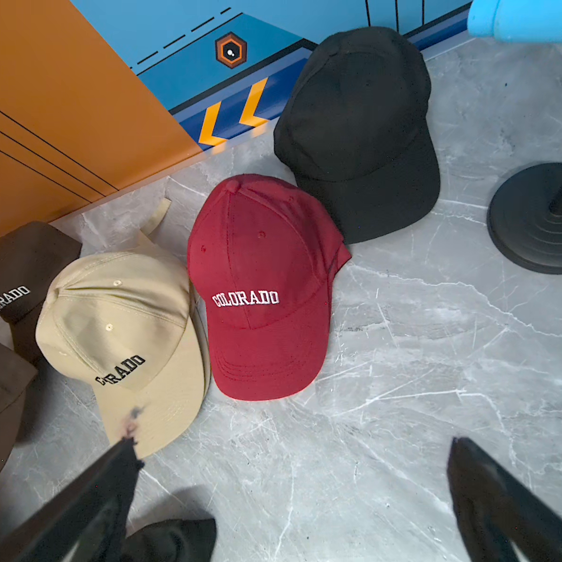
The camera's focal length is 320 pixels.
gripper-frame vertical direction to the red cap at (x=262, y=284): Down.
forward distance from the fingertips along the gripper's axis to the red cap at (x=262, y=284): 23.5 centimeters.
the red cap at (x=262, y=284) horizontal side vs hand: Left.
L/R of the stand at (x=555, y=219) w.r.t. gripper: Right.
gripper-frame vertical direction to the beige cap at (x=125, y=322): Down.
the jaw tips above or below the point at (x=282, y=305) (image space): Below.
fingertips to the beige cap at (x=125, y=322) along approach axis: 25.8 centimeters.
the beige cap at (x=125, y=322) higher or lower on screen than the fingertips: Higher.
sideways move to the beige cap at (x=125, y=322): 20.6 centimeters left.
